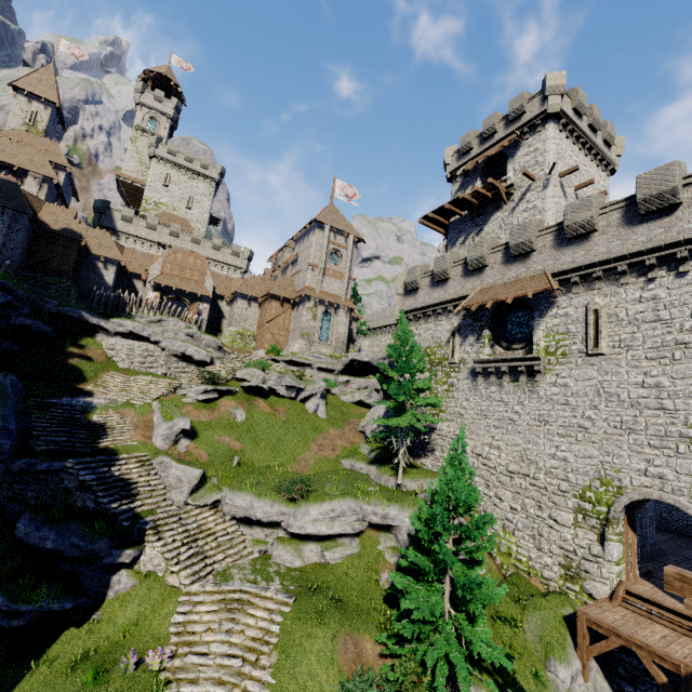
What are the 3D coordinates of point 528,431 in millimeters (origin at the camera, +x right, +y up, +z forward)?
(9519, -4491, 18078)

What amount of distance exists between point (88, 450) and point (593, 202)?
27.7m

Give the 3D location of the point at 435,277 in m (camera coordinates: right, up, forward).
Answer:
(6.48, 4.99, 25.12)

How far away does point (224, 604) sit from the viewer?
509 inches

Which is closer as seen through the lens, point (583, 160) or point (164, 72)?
point (583, 160)

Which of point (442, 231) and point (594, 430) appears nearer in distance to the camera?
point (594, 430)

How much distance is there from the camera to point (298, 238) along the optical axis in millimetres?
44312

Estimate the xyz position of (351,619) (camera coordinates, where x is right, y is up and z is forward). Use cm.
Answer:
(22, -998, 1265)

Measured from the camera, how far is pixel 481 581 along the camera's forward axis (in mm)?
10477

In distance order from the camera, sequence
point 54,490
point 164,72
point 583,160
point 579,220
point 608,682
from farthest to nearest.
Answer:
point 164,72, point 583,160, point 579,220, point 54,490, point 608,682

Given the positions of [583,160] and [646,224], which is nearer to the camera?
[646,224]

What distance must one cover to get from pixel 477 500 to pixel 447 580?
283cm

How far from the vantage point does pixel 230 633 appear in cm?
1220

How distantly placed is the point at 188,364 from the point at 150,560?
719 inches

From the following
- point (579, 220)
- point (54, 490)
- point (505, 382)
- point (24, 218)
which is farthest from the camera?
point (24, 218)

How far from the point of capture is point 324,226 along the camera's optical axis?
40062 millimetres

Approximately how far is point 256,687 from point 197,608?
3.51 m

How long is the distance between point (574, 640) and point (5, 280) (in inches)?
1323

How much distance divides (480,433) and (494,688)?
11.5 metres

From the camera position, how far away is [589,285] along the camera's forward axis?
16.9 metres

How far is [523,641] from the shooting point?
12758 millimetres

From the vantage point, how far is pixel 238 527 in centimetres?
1714

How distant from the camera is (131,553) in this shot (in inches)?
544
